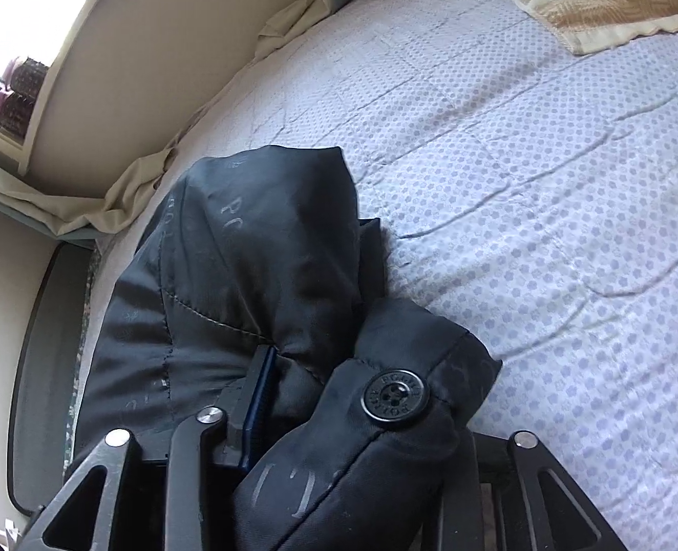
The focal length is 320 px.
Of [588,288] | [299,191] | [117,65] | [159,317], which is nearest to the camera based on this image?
[588,288]

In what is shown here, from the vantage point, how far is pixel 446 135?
18.0cm

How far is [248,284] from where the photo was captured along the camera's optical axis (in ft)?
0.466

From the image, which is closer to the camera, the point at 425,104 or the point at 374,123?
the point at 425,104

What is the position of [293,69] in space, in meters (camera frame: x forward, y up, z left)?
(0.431, 0.337, 0.069)

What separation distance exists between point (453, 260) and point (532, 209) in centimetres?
4.8

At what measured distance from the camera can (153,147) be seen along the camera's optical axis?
818 millimetres

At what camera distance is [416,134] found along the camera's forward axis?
198mm

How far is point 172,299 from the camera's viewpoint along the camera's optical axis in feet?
0.550

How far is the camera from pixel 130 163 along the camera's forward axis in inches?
32.75

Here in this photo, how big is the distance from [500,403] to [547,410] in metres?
0.020

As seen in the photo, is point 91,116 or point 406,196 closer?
point 406,196

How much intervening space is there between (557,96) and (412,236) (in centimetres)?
13.3

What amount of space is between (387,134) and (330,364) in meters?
0.173

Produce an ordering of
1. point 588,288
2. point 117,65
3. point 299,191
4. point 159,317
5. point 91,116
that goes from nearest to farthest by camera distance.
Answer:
point 588,288
point 299,191
point 159,317
point 117,65
point 91,116

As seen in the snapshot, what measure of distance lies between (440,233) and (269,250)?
0.282 ft

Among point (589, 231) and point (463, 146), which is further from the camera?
point (463, 146)

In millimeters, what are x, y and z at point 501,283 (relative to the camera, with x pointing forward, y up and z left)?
(124, -3, -70)

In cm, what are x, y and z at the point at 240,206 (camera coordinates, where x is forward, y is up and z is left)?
(15.2, 3.6, 5.0)

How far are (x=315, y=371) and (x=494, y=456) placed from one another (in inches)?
2.97

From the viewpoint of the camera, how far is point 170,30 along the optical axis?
54.5 cm

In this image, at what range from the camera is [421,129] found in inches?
7.73

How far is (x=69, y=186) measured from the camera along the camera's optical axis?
807 millimetres
